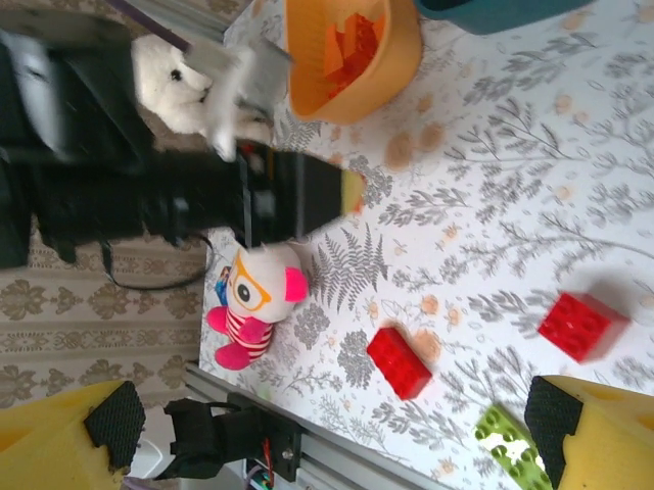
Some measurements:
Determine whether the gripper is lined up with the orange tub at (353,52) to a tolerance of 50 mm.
no

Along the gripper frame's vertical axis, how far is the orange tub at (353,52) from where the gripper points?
up: 79 mm

